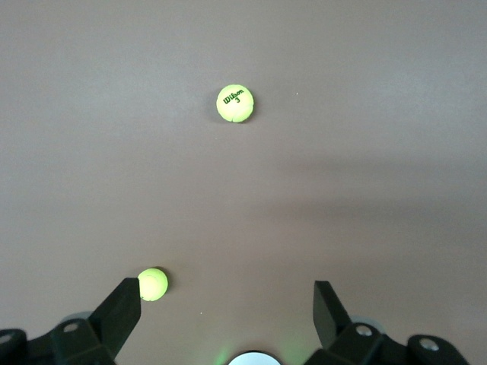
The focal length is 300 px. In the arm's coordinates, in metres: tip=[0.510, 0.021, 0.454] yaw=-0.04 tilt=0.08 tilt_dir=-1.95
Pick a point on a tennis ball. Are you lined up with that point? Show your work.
Tennis ball: pixel (233, 100)
Going straight down, the gripper lands at: (247, 178)
Offset right in the image ≈ -0.018 m
Offset up in the image ≈ 0.150 m
Image right, in the arm's axes = (cos(yaw), sin(yaw)) = (cos(-0.04), sin(-0.04)) = (0.999, -0.040)
Image up, in the arm's axes = (-sin(yaw), cos(yaw)) = (0.040, 0.999)
Move = offset right × image right + offset up × image up = -0.018 × (0.999, -0.040) + 0.150 × (0.040, 0.999) = (-0.012, 0.151) m
New position = tip + move = (0.510, 0.021) + (-0.012, 0.151) = (0.498, 0.172) m
Distance to move = √((-0.012)² + 0.151²) = 0.151 m
Lined up (within 0.02 m)? 0.151 ≥ 0.02, so no
